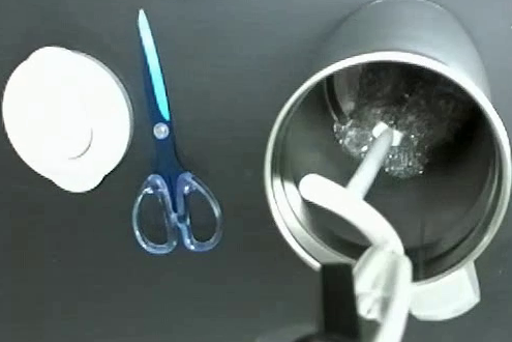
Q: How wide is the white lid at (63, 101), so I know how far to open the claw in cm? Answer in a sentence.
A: From the image, the width of the white lid at (63, 101) is estimated at 8.8 cm.
